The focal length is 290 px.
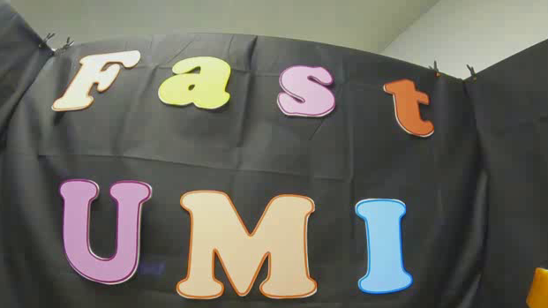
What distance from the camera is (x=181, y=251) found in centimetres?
61.6

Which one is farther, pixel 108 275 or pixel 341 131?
pixel 341 131

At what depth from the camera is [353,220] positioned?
2.223 feet

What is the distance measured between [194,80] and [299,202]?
0.516 m

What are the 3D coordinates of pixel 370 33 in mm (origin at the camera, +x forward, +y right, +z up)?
(2174, 804, 1233)

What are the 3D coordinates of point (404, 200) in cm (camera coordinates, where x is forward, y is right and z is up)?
(71.6, 36.4, -13.4)

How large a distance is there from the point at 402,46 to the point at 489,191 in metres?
1.743

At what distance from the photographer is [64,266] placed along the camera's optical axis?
1.899 feet

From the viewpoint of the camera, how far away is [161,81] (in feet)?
2.587

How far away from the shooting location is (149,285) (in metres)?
0.580

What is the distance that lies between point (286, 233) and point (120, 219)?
0.429 meters

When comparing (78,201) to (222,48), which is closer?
(78,201)

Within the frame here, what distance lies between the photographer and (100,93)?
768mm

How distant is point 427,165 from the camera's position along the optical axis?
76.9 cm

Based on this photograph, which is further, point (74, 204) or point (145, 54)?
point (145, 54)

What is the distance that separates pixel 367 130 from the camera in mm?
787

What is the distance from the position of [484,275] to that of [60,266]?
4.248 feet

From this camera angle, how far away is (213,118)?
750 mm

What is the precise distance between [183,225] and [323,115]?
0.519m

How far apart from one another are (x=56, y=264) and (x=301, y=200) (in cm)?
73.8

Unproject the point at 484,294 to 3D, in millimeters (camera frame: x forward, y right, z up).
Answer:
(587, 664, -447)
